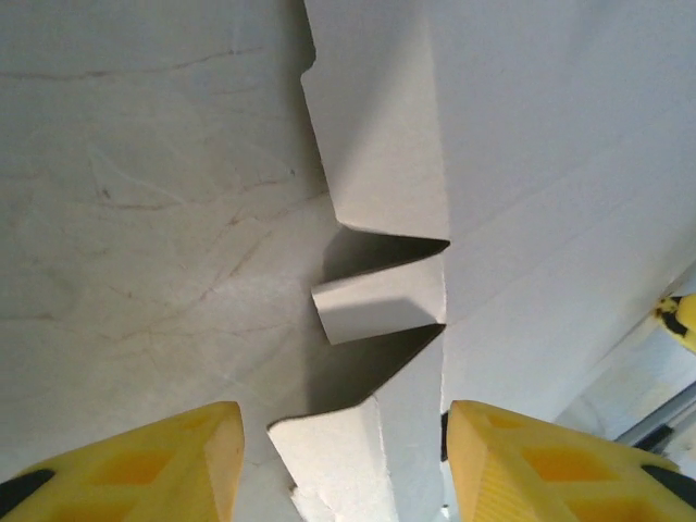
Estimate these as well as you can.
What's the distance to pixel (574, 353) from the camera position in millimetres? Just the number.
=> 226
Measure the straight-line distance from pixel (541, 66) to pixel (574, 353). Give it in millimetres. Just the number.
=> 165
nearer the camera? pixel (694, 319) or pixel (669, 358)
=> pixel (694, 319)
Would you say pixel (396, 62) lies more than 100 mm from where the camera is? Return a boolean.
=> False
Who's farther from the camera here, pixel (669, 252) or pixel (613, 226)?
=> pixel (669, 252)
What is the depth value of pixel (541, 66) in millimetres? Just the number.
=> 117
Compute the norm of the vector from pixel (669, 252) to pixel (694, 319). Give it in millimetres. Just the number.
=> 45
